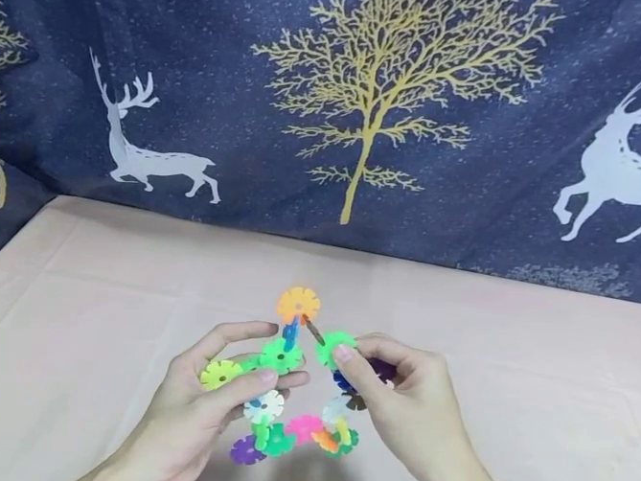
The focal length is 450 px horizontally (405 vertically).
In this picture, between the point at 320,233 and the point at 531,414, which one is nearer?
the point at 531,414

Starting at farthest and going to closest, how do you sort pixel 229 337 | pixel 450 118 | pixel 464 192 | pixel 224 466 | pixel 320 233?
pixel 320 233
pixel 464 192
pixel 450 118
pixel 224 466
pixel 229 337

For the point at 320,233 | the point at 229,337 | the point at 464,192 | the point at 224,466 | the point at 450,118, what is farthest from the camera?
the point at 320,233

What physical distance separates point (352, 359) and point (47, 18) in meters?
0.551

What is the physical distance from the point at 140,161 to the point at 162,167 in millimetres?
29

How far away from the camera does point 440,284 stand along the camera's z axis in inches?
27.68

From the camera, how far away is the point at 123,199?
707 millimetres

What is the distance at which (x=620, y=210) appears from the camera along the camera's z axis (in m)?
0.622

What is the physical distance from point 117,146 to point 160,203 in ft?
0.516

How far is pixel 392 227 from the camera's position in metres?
0.661

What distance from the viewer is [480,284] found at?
71.4 centimetres

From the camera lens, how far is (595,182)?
1.991 feet

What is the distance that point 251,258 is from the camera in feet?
2.272

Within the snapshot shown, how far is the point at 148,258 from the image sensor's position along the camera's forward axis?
2.126 ft

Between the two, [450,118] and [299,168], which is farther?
[299,168]

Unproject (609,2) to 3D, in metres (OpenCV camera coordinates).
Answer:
(0.252, -0.234, 0.435)

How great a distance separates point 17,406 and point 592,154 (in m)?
0.737

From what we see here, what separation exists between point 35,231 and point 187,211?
23.7 centimetres

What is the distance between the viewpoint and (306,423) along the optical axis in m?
0.360

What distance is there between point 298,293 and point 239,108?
28.1 centimetres

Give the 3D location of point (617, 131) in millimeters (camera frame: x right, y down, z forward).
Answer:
(335, -138, 561)

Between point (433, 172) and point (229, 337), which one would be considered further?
point (433, 172)

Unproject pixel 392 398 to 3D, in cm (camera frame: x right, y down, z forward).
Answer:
(4.8, 12.0, 31.3)
